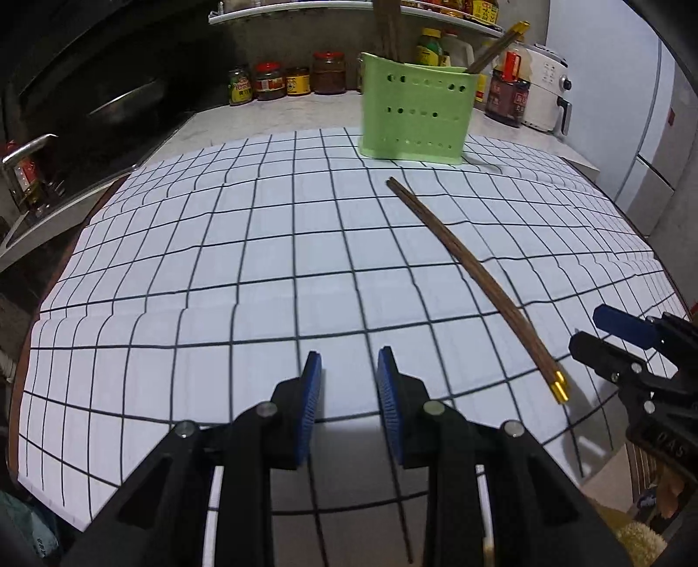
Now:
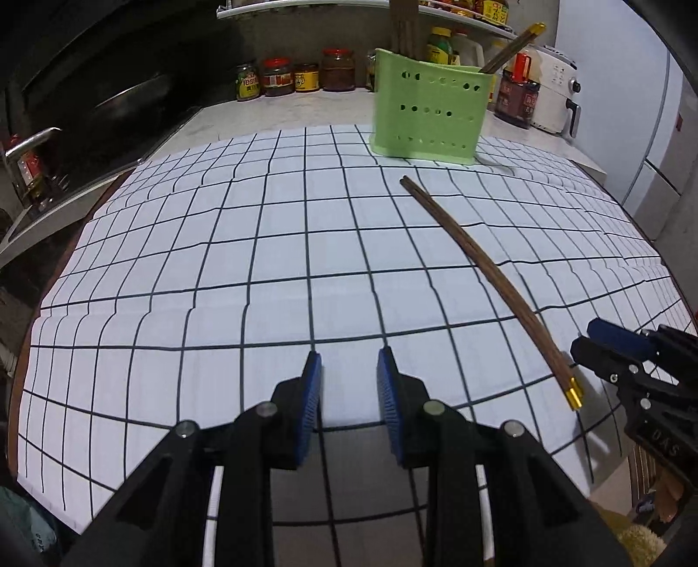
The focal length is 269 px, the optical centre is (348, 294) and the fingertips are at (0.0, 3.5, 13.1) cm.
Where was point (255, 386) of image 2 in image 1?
[244, 380]
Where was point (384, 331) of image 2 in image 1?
[366, 327]
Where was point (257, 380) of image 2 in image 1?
[245, 374]
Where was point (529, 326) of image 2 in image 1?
[512, 321]
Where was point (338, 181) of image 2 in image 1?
[326, 183]
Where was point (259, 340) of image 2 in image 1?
[247, 337]
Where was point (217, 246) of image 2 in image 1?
[208, 249]
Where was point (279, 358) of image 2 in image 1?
[266, 354]
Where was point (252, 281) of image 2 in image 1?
[241, 282]
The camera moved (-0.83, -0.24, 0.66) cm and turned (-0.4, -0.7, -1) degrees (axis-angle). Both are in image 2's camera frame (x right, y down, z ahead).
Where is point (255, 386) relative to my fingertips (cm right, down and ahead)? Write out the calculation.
In image 1: (244, 380)
Lens distortion: small
Without the rotation = (244, 380) rotated by (0.4, 0.7, 1) degrees = (247, 376)
Disparity in y = 376 - 386 = -10 px
Pixels from centre = 376 - 294 = 82 px
Depth = (focal length * move down - pixels from centre * move ahead) / disparity = (269 * (-0.24) - 82 * 0.66) / (-10) = (-64.56 - 54.12) / (-10) = -118.68 / (-10) = 11.9 cm
Right of the camera ≈ -4.5 cm
Down from the camera ≈ 4.4 cm
From the fingertips = (right, down, depth) - fingertips = (-4.5, 4.4, 11.9) - (0.0, 3.5, 13.1) = (-4.5, 0.9, -1.2) cm
Is that point where the fingertips would close? maybe
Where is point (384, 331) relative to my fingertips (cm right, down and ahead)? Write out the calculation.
In image 1: (366, 327)
Lens distortion: too large to triangulate
Depth by eye ≈ 15.1 cm
Right of the camera = (x - centre x) * depth / focal length = (384 - 348) * 15.1 / 269 = 2.0 cm
Down from the camera = (y - centre y) * depth / focal length = (331 - 294) * 15.1 / 269 = 2.1 cm
From the fingertips = (right, down, depth) - fingertips = (2.0, 2.1, 15.1) - (0.0, 3.5, 13.1) = (2.0, -1.4, 2.0) cm
Is that point where the fingertips would close? no
